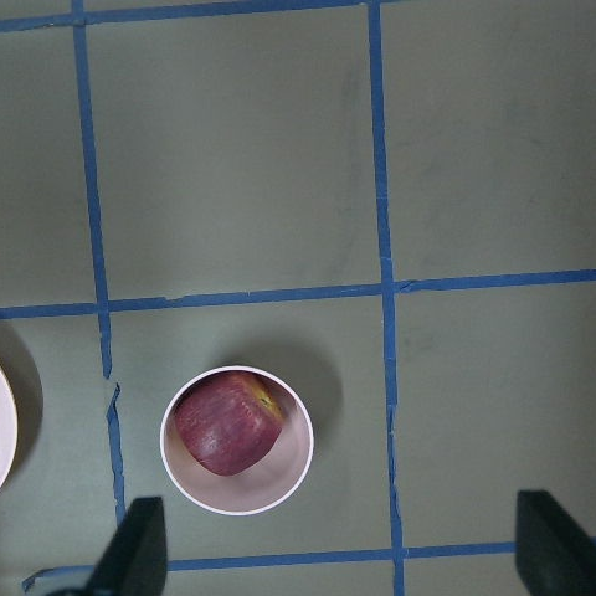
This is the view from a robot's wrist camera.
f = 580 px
### After going 20cm forward, am I still short of the apple?
Yes

### can u tell if the apple is left or right of gripper
left

